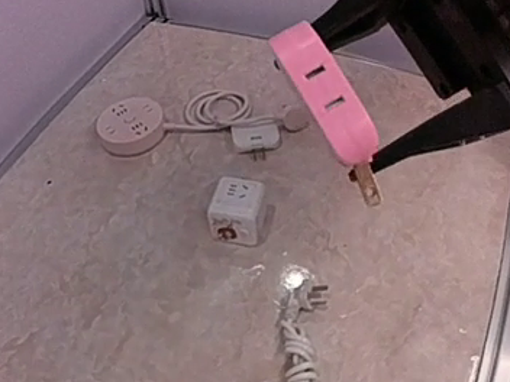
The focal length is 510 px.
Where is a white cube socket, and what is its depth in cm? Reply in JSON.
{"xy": [235, 209], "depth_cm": 58.0}
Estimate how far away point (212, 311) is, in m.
0.572
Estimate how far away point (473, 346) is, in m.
0.517
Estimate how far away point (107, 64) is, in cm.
86.7
